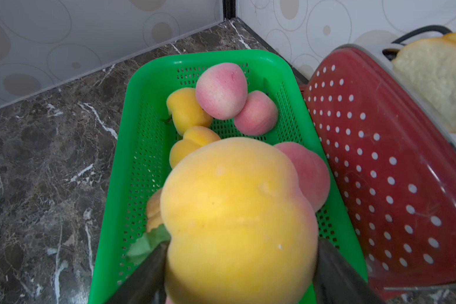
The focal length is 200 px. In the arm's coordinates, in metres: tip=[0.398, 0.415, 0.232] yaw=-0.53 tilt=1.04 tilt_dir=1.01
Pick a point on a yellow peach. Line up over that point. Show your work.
Yellow peach: at (237, 221)
Where the gripper would land: (244, 249)
Gap right in the picture: about -0.004 m
Gap up in the picture: about 0.006 m
Picture right, in the arm's axes = (cos(yaw), sin(yaw)) = (cos(-0.53), sin(-0.53)) = (0.863, -0.506)
Picture up, in the arm's axes = (-sin(yaw), cos(yaw)) = (0.506, 0.863)
Move = gap right * picture right + gap up * picture up = -0.004 * (0.863, -0.506) + 0.006 * (0.506, 0.863) = (0.000, 0.007) m
New position = tip + move = (0.398, 0.415) + (0.000, 0.007) = (0.398, 0.422) m
Length of the move = sqrt(0.000^2 + 0.007^2) = 0.007 m
Lined up to begin with (within 0.02 m)? 0.007 < 0.02, so yes
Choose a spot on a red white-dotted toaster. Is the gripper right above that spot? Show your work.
Red white-dotted toaster: at (389, 176)
Where the gripper would land: (244, 249)
Gap right in the picture: about 0.132 m
Gap up in the picture: about 0.060 m
Picture right, in the arm's axes = (cos(yaw), sin(yaw)) = (cos(-0.53), sin(-0.53)) = (0.863, -0.506)
Picture up, in the arm's axes = (-sin(yaw), cos(yaw)) = (0.506, 0.863)
Move = gap right * picture right + gap up * picture up = 0.132 * (0.863, -0.506) + 0.060 * (0.506, 0.863) = (0.144, -0.015) m
New position = tip + move = (0.398, 0.415) + (0.144, -0.015) = (0.542, 0.400) m
Length of the move = sqrt(0.144^2 + (-0.015)^2) = 0.145 m
Lined up (within 0.02 m)? 0.145 >= 0.02, so no
